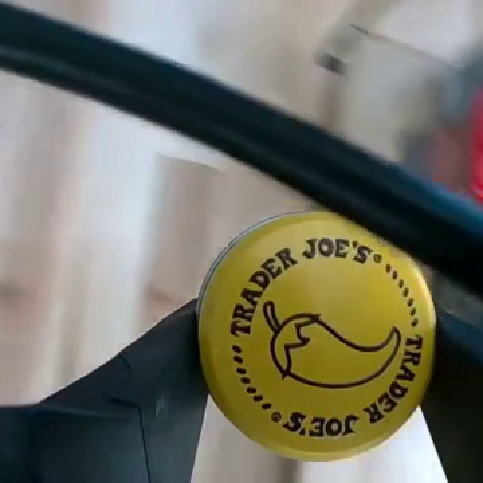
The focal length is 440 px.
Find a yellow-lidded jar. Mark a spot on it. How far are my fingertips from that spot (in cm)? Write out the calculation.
Where the fingertips would meet: at (310, 319), depth ≈ 10.9 cm
Yellow-lidded jar: at (317, 334), depth ≈ 8.4 cm
Ahead = object depth - fingertip depth = 8.4 - 10.9 = -2.5 cm
Right of the fingertips ≈ -0.1 cm
Down from the fingertips ≈ -0.1 cm
Total distance = √(ahead² + right² + down²) = √((-2.5)² + (-0.1)² + (-0.1)²) = 2.5 cm
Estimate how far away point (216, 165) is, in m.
0.32
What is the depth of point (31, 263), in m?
0.28
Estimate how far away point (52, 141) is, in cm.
28.7
